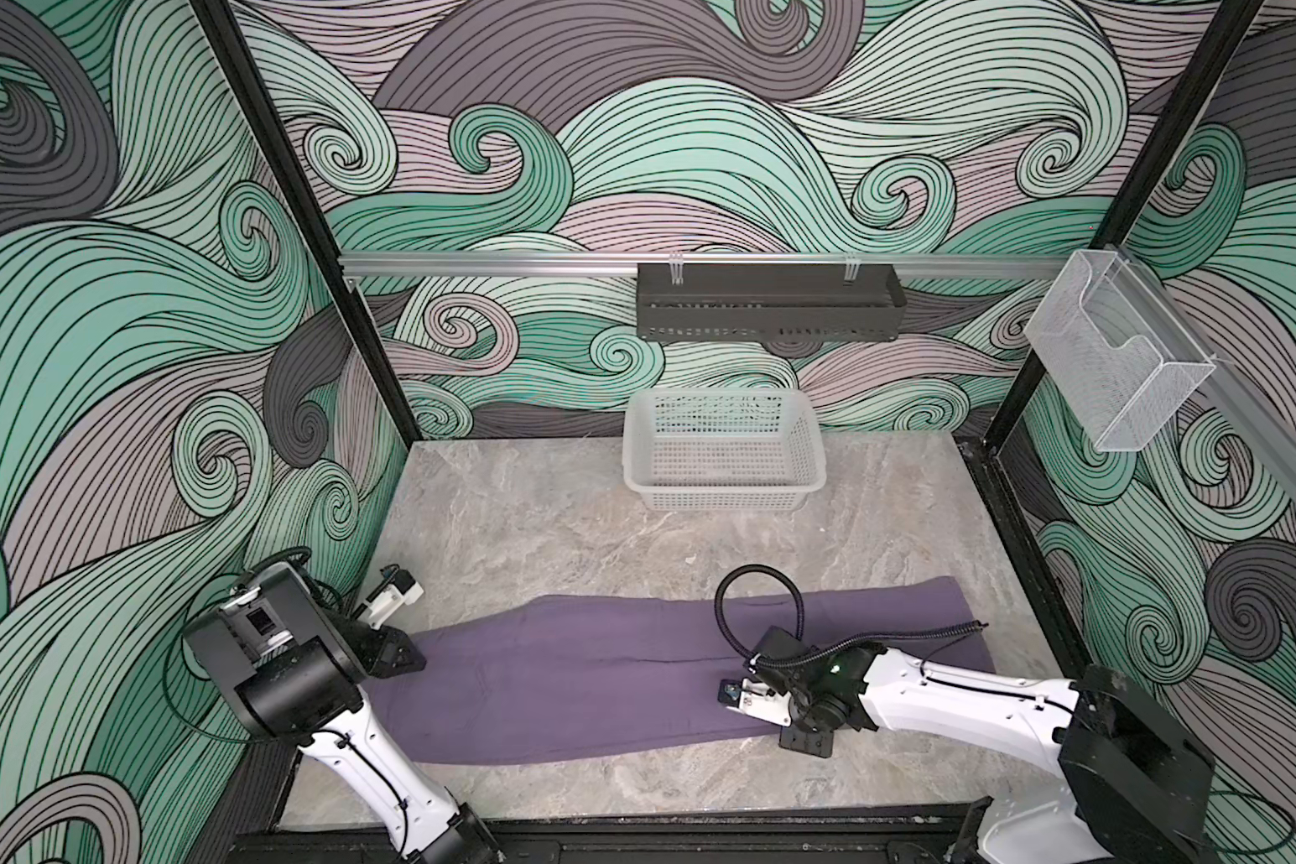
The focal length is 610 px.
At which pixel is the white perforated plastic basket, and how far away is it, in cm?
(682, 449), 121.9 cm
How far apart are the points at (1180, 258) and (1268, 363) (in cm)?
20.9
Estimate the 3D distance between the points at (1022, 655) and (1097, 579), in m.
0.19
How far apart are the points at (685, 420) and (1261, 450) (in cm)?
83.7
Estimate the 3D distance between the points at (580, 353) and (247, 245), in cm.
50.9
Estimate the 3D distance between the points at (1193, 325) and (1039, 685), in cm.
61.3
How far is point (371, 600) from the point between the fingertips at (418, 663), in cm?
13.6
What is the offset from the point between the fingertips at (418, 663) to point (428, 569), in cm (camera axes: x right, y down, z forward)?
-3.7, -12.7, 12.4
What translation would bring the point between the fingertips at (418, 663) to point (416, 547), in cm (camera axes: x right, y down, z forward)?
-7.2, -16.1, 15.9
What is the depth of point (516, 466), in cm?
119.8
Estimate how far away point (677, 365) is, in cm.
114.1
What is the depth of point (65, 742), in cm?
56.8
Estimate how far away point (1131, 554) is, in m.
0.92
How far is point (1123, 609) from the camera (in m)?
0.93
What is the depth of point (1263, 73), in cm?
71.1
